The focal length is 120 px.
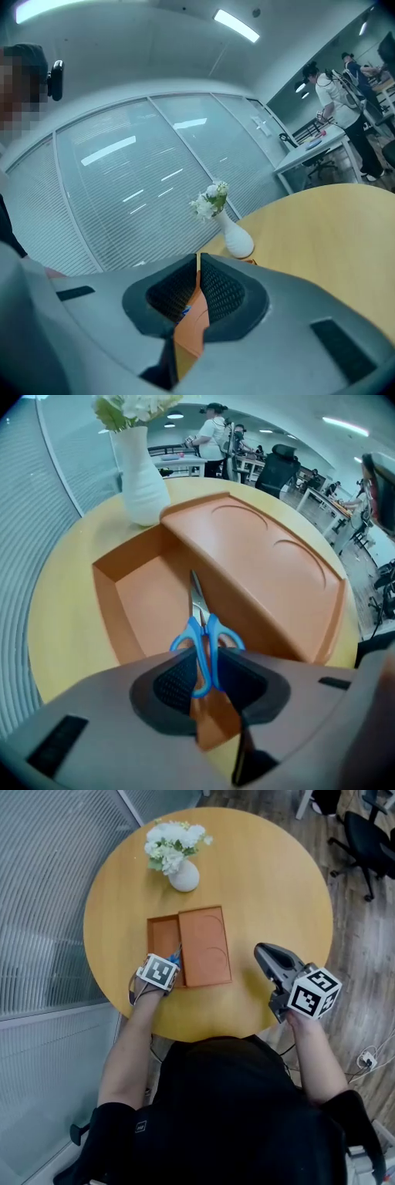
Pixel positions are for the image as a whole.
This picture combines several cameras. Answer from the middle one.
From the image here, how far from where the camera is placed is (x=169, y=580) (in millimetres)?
170

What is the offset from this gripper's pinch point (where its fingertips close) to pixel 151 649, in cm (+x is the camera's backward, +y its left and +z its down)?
(-2.4, 7.1, 1.9)

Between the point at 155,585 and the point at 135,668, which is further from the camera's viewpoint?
the point at 155,585

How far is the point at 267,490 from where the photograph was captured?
0.850 m

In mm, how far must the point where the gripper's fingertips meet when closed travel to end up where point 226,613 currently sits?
49

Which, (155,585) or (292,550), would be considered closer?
(292,550)

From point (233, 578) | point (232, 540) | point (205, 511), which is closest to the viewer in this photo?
point (233, 578)

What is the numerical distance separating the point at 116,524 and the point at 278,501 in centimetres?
62.2

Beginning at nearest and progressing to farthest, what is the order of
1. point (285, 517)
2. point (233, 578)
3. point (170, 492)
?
point (233, 578)
point (285, 517)
point (170, 492)

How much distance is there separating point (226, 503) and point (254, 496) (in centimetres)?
36.0

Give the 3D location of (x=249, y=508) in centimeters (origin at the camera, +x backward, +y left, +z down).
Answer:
(-15.5, -8.2, -13.7)

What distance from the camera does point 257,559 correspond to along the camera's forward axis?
112mm

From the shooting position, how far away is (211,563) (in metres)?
0.112

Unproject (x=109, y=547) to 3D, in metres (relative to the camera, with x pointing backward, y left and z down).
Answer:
(-0.219, 0.199, -0.099)

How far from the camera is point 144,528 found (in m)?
0.241

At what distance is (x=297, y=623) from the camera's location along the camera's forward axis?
83 mm

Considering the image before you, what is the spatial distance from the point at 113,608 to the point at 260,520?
23.7 cm

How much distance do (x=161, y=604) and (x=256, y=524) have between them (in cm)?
17.4

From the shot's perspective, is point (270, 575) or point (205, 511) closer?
point (270, 575)

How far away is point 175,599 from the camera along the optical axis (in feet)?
0.518

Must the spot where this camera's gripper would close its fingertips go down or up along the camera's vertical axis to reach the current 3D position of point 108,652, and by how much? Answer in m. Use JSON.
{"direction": "down", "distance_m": 0.030}

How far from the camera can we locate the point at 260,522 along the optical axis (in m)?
0.141

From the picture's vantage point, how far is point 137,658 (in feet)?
0.370

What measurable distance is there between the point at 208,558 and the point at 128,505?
0.222 metres

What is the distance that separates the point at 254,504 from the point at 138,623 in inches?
18.85

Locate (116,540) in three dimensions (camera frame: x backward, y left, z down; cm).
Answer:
(-22.8, 18.9, -11.8)

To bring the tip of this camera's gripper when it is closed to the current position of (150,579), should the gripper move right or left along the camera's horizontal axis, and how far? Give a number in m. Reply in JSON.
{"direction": "left", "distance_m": 0.085}
